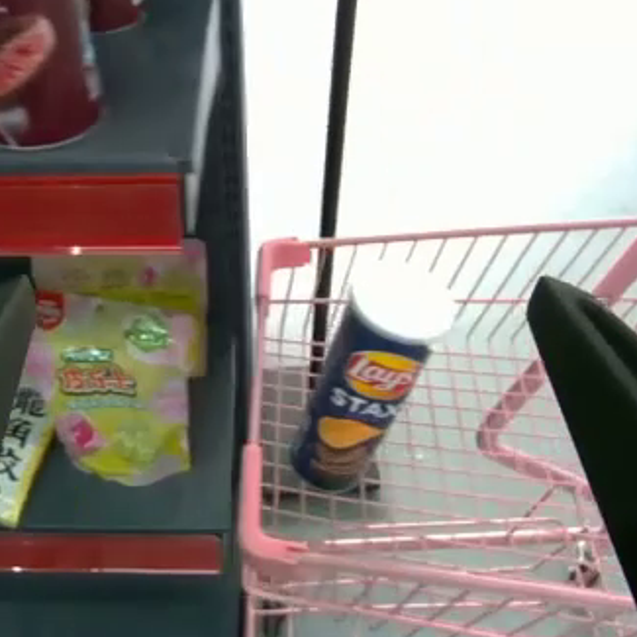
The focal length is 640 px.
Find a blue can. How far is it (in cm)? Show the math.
Location: (398, 318)
Opposite edges: (326, 356), (404, 401)
Apparent span = √((404 - 326)² + (401 - 356)²) = 90 px
Physical span ≈ 6.2 cm
Distance = focal length × physical span / apparent span = 640 × 6.2 / 90 = 44.1 cm
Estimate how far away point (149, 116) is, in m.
0.34
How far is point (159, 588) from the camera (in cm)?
97.4
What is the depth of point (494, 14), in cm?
261.1
